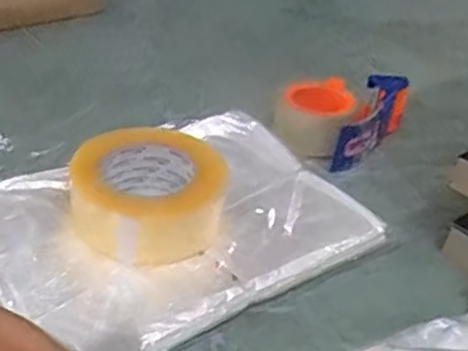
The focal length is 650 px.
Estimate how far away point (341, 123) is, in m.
0.710
